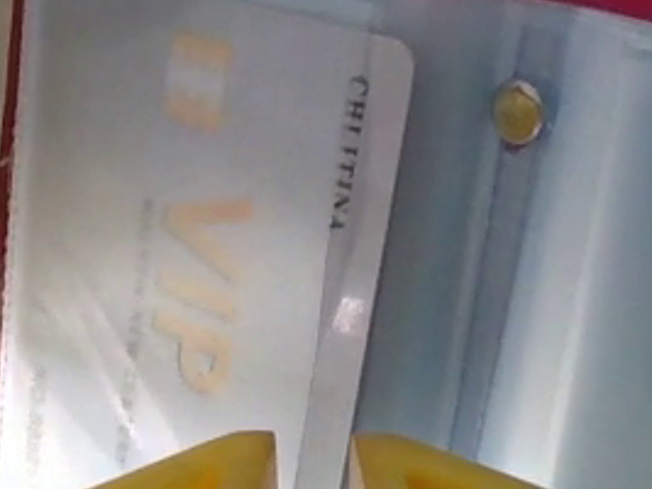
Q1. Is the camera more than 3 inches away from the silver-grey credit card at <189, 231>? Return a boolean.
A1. True

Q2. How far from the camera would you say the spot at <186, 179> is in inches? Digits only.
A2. 5.4

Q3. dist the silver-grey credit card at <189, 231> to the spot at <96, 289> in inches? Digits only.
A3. 0.9

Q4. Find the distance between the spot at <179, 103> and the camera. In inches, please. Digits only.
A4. 5.3

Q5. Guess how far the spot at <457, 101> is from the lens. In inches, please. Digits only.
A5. 4.3

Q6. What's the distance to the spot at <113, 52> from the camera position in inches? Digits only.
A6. 5.5

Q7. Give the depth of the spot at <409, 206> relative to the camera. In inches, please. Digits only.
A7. 4.6

